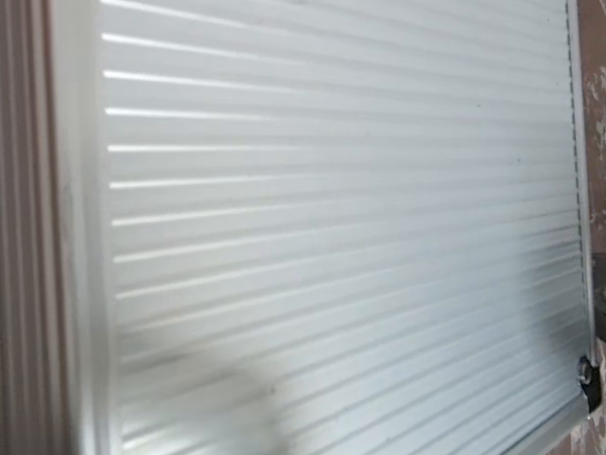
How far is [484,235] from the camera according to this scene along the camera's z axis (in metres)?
0.169

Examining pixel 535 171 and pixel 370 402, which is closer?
pixel 370 402

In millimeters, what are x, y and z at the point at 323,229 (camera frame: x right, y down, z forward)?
(3, 0, 115)

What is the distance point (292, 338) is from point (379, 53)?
0.061 meters

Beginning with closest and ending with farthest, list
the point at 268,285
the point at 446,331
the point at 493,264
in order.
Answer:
the point at 268,285
the point at 446,331
the point at 493,264

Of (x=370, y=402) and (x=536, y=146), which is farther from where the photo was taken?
(x=536, y=146)

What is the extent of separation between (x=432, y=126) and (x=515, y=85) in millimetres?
51

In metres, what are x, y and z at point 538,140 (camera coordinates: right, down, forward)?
(0.068, -0.026, 0.200)

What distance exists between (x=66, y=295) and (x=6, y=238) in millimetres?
16

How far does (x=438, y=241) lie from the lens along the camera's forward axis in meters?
0.150

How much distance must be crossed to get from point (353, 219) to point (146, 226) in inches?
1.98

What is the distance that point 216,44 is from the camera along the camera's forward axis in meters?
0.094

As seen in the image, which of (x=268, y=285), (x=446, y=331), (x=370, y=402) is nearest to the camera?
(x=268, y=285)

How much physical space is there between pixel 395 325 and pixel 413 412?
20 millimetres

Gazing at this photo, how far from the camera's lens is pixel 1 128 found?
7.9 centimetres

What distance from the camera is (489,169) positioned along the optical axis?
172 mm

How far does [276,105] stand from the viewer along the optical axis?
105mm

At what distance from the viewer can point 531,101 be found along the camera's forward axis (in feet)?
0.643

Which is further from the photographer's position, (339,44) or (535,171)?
(535,171)

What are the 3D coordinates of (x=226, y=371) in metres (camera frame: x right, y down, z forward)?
(-0.013, 0.022, 0.097)

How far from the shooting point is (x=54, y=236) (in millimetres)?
74

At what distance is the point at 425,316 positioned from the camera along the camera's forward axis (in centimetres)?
14.4

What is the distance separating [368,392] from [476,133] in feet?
0.242
